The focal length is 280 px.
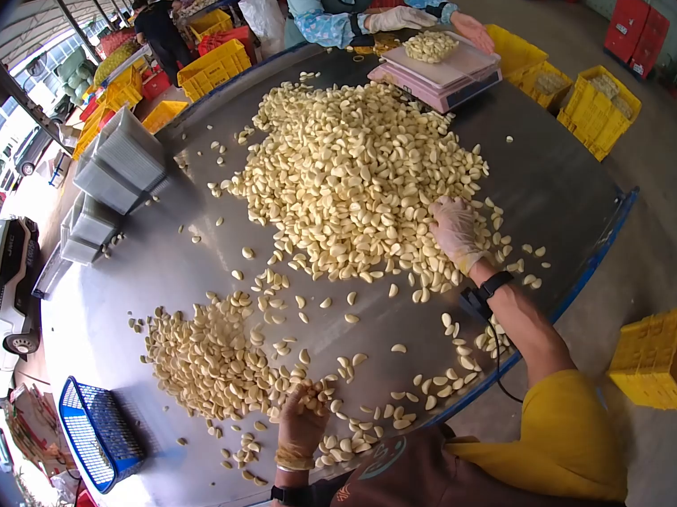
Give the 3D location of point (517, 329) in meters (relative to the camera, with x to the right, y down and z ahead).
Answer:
(0.268, 0.115, 0.336)

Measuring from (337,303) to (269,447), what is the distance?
358mm

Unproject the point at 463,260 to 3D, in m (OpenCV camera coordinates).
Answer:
(0.212, 0.012, 0.431)

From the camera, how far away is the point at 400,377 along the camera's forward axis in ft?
1.567

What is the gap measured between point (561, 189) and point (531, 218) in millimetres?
200

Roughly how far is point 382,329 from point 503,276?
0.252 m

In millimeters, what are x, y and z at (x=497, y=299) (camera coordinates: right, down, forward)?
(253, 74, 380)

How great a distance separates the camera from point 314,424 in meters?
0.407

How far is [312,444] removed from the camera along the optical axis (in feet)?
1.233

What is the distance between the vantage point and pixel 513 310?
0.348m

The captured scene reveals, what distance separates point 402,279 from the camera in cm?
55.0

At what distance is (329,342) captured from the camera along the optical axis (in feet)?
1.750

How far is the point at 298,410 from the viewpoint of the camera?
0.401 metres

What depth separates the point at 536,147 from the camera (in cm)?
60.7

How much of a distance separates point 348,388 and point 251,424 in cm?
23.6

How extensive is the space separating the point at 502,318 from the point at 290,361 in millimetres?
406

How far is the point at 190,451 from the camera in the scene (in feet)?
1.582
